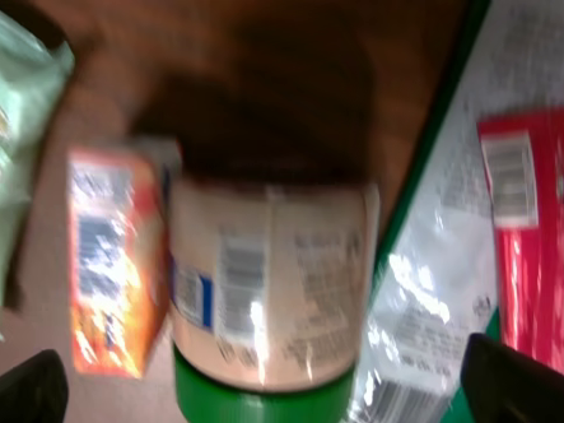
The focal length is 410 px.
Prompt: To drag the red snack bag at 530,157 toward the centre of the photo, which way should it be pulled, left or right?
1) right 2) left
Response: 2

Prompt: In normalised coordinates running from -1 at the left edge to +1 at the right edge, is the red snack bag at 530,157's horizontal coordinate positive or negative?
1) negative 2) positive
Response: 2

